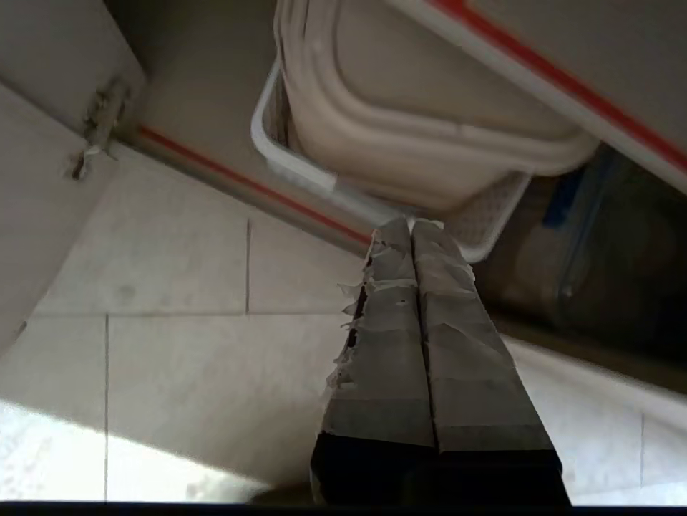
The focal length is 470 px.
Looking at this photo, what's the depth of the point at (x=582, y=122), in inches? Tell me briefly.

Seen from the camera, the point at (x=582, y=122) lies at a depth of 9.6 inches.

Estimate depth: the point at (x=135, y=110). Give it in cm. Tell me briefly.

The point at (x=135, y=110) has a depth from the camera of 55.8 centimetres.

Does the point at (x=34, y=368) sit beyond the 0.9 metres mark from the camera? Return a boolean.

False

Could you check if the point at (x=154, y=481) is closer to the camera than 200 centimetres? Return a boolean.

True

